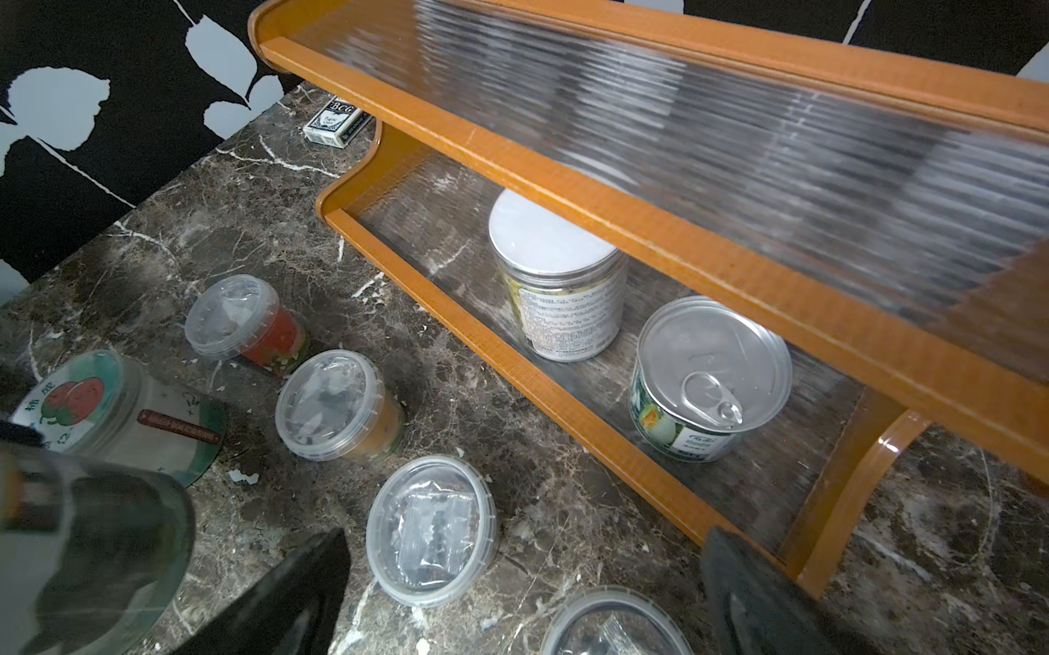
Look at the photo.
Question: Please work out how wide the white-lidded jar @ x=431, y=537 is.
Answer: 7.0 cm.

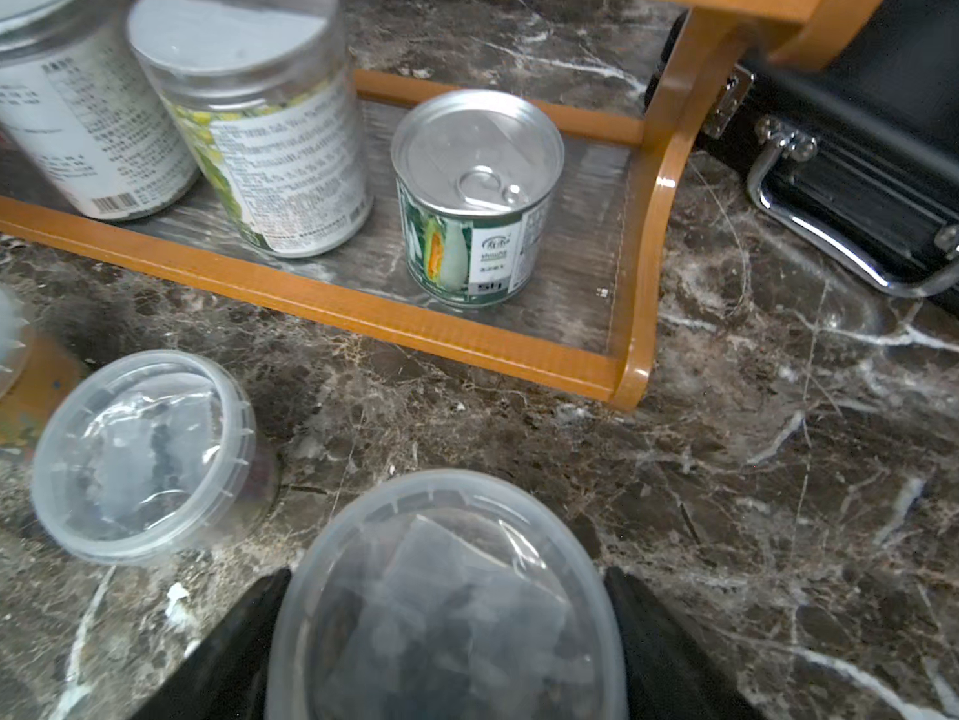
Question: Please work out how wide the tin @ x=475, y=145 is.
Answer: 6.5 cm.

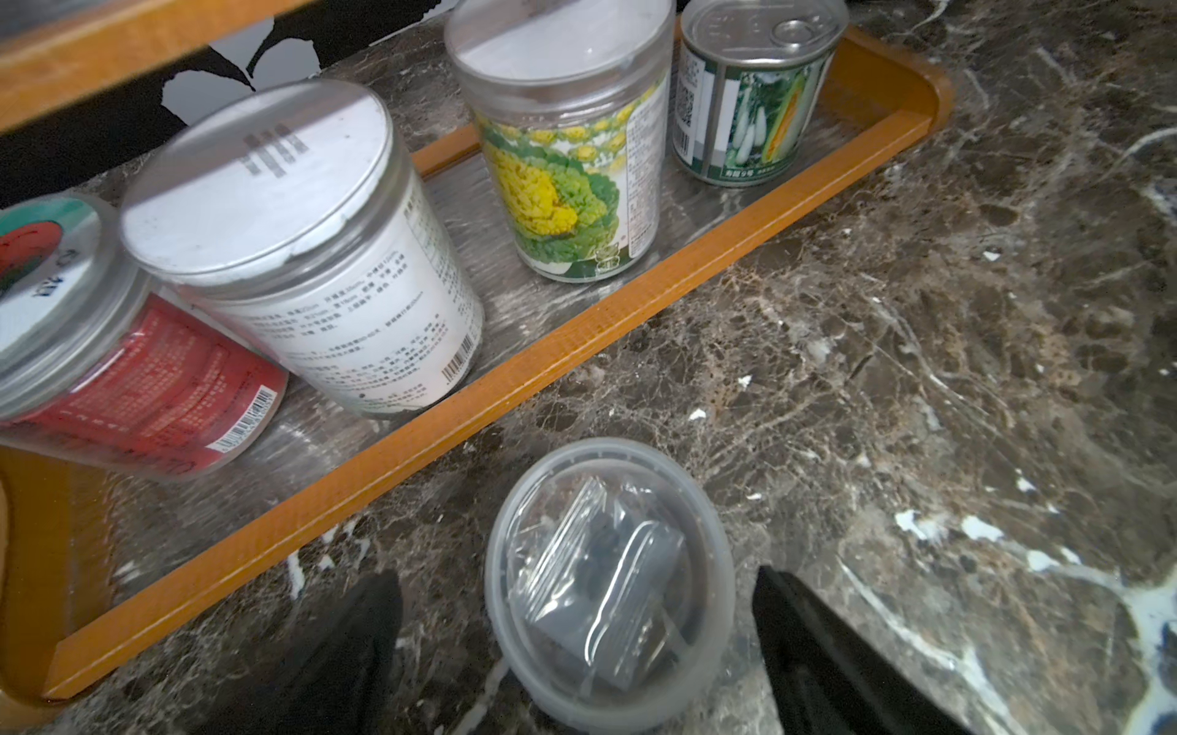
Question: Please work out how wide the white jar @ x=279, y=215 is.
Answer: 8.2 cm.

